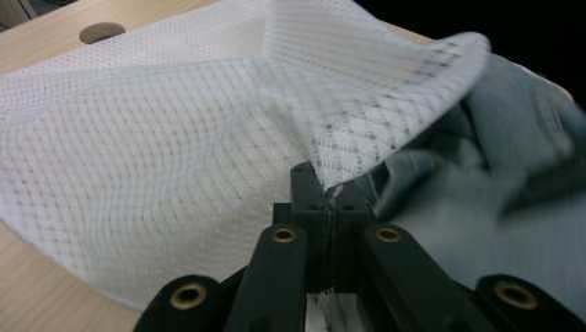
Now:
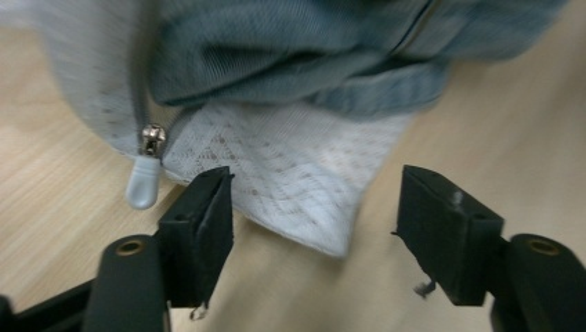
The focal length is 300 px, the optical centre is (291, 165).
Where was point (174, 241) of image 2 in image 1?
on the gripper
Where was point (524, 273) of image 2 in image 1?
on the gripper
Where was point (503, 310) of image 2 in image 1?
on the gripper
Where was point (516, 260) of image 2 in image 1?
on the gripper
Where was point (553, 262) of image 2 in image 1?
on the gripper
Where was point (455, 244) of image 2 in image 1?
on the gripper
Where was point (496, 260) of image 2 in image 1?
on the gripper
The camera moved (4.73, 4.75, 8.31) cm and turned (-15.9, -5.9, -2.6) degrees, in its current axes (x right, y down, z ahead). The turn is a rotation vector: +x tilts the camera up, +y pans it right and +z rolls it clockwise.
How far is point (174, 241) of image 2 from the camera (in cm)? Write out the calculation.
Same point in image 1: it moves with the camera, so can't triangulate
Depth by eye ≈ 6.2 cm
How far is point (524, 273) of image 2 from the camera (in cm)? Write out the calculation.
Same point in image 1: it moves with the camera, so can't triangulate
Depth by eye ≈ 5.4 cm
